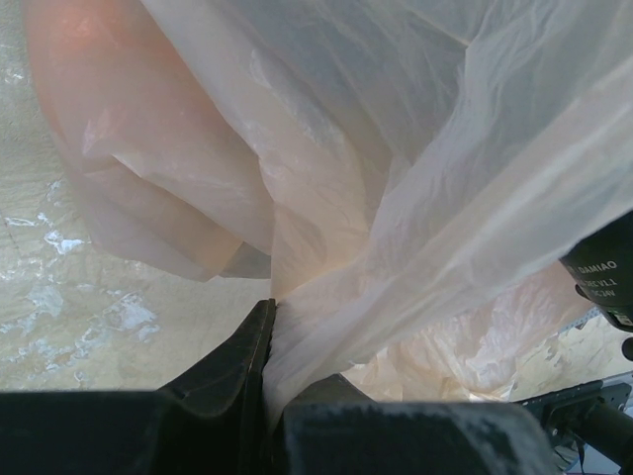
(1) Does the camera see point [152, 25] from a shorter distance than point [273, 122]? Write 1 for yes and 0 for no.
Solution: 0
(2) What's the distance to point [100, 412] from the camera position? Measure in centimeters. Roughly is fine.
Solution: ~3 centimetres.
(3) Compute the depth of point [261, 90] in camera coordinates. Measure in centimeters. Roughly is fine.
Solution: ~18 centimetres.
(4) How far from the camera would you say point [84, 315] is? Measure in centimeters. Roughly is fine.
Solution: ~24 centimetres.
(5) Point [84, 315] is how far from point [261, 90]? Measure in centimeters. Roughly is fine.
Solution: ~17 centimetres.
